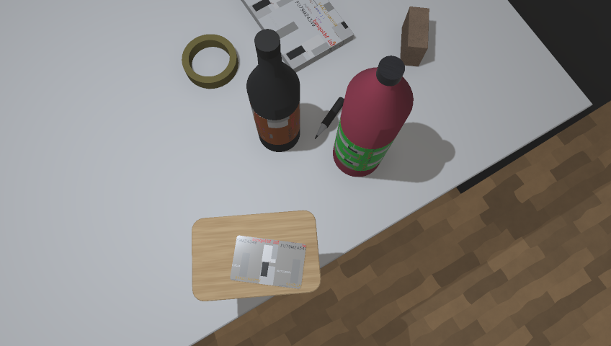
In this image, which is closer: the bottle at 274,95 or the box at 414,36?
The bottle.
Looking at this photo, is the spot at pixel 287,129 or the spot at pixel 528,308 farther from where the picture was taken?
The spot at pixel 528,308.
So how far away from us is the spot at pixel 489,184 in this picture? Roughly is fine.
1.7 metres.
